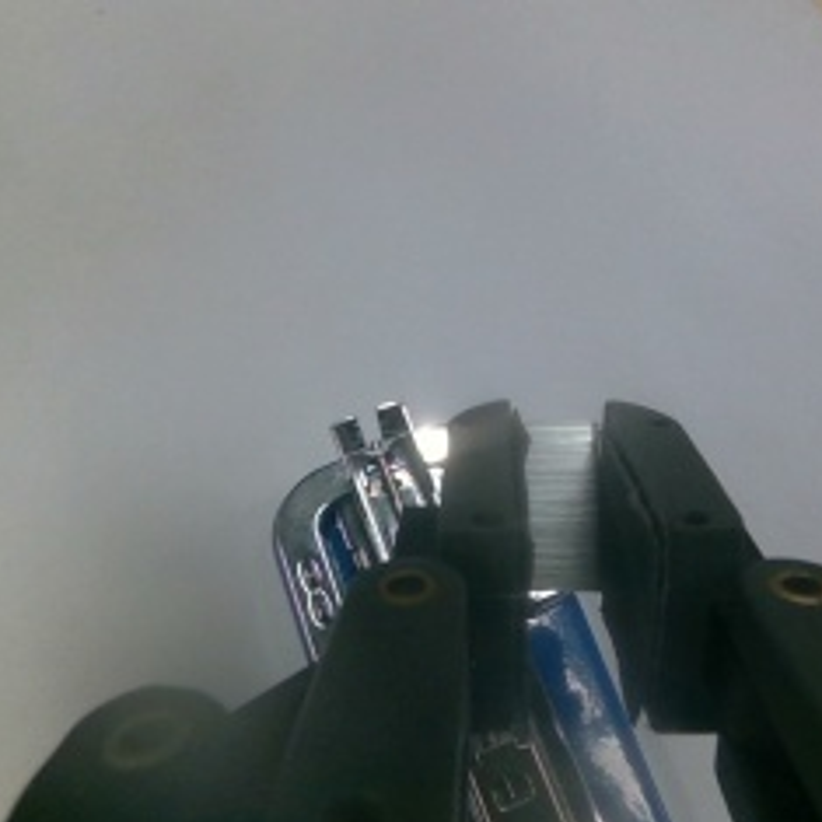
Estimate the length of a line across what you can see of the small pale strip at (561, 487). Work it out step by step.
Actual size ~ 2.4 cm
Edge pixels: (561, 424), (561, 589)
Apparent size = 589 - 424 = 165 px
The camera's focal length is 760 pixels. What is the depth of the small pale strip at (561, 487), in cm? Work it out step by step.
Depth = focal length * actual size / apparent size = 760 * 2.4 / 165 = 11.1 cm
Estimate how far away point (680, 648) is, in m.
0.08
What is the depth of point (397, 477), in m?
0.15
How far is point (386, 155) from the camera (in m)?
0.23
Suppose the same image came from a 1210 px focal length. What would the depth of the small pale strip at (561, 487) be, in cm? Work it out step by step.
Depth = focal length * actual size / apparent size = 1210 * 2.4 / 165 = 17.6 cm
